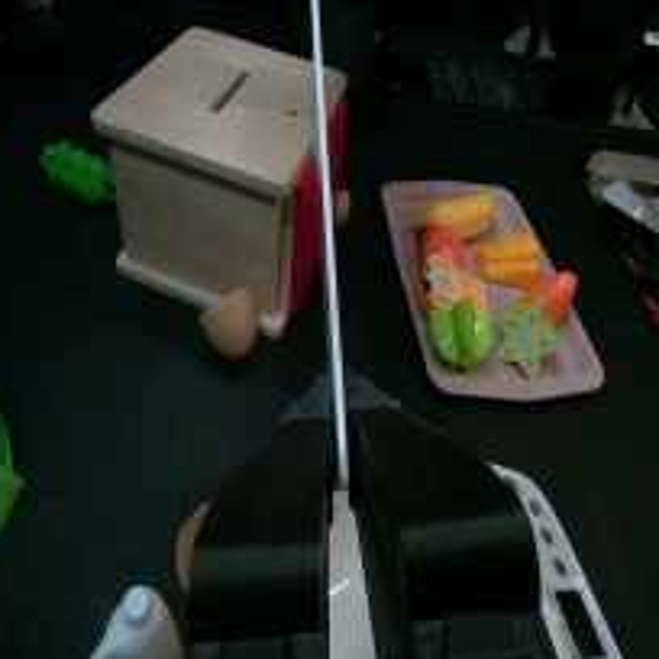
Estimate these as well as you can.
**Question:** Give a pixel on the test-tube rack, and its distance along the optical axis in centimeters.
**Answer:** I can't answer that: there isn't a test-tube rack in the photo.

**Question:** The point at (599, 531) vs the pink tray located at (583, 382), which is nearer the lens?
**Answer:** Looking at the point at (599, 531) and the pink tray located at (583, 382), what sits nearer the lens is the point at (599, 531).

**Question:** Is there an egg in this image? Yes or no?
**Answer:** Yes

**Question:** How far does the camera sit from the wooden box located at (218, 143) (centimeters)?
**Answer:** The camera sees the wooden box located at (218, 143) at a depth of 34.1 cm.

